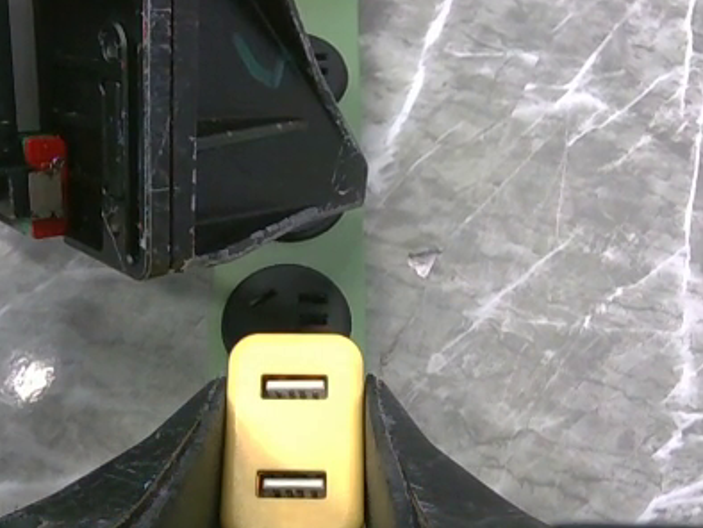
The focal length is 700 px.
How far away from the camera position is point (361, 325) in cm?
19.9

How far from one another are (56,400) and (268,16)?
0.139 m

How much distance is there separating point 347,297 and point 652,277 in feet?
0.367

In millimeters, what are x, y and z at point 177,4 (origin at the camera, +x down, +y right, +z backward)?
(-42, -29, -116)

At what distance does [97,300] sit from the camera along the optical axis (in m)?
0.232

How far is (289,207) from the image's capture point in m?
0.170

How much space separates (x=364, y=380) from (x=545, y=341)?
0.113 meters

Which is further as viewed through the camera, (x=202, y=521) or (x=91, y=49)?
(x=91, y=49)

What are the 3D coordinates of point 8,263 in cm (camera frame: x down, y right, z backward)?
(0.0, -11.9, -23.7)

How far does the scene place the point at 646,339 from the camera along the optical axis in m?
0.233

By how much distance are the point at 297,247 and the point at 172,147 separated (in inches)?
3.50

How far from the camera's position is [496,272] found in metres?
0.242

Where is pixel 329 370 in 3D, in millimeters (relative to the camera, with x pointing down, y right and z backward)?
(20, -4, -130)

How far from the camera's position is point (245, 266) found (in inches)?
8.15

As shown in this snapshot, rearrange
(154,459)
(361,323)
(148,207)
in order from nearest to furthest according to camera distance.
(154,459), (148,207), (361,323)

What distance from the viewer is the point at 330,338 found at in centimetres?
13.4

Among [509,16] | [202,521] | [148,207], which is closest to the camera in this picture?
[202,521]

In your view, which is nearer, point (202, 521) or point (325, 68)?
point (202, 521)

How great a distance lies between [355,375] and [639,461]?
128mm

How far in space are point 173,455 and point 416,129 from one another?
0.195 m

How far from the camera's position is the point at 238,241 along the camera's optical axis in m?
0.150

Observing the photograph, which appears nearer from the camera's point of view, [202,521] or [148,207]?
[202,521]

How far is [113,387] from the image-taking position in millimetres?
218
